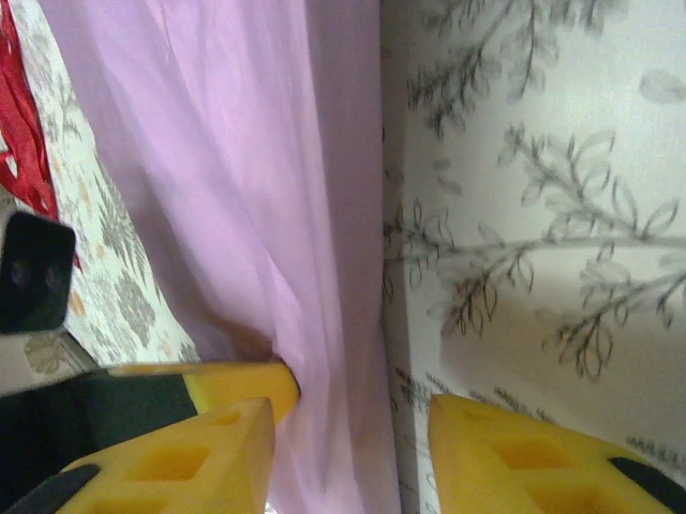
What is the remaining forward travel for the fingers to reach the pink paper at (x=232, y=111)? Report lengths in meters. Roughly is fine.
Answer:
0.06 meters
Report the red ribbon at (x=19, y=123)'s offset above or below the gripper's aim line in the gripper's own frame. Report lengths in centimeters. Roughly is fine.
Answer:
Up 3 centimeters
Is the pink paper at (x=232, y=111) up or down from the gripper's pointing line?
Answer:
Up
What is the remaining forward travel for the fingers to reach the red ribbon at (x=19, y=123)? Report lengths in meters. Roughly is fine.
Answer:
0.26 meters
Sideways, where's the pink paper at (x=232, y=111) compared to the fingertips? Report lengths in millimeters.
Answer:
Left 34 millimeters
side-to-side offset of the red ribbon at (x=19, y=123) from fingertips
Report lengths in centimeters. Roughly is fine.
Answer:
Left 24 centimeters
